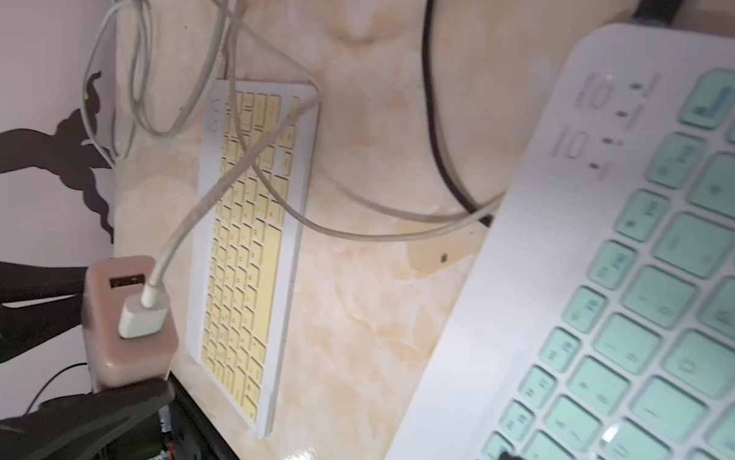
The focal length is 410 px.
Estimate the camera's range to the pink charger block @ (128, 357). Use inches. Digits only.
4.9
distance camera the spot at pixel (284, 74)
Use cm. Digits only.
28.5
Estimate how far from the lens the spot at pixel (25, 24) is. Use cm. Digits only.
50.7
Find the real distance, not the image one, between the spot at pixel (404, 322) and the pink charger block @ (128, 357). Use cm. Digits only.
13.7
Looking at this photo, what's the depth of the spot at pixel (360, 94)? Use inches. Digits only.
9.4
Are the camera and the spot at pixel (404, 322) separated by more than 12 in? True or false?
False
